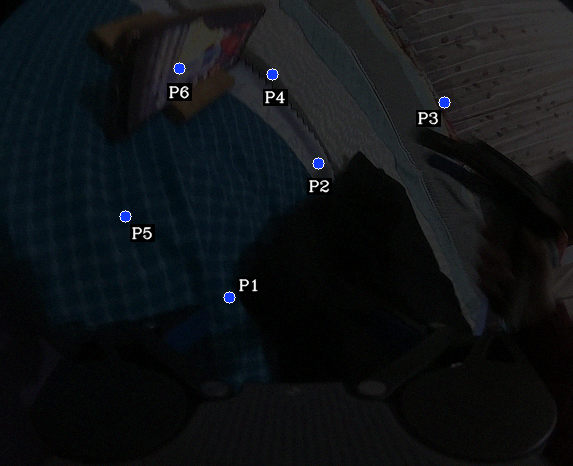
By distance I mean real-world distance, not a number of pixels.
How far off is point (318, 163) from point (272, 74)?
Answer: Just about 10.8 cm.
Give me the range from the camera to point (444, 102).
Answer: Looks like 110.7 cm.
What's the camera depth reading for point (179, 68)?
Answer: 13.2 cm or so.
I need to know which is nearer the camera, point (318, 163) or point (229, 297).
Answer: Point (229, 297) is closer.
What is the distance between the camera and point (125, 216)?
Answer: Close to 11.8 cm.
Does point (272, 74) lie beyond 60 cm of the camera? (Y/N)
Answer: N
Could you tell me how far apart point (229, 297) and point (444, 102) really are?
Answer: Approximately 150.6 cm.
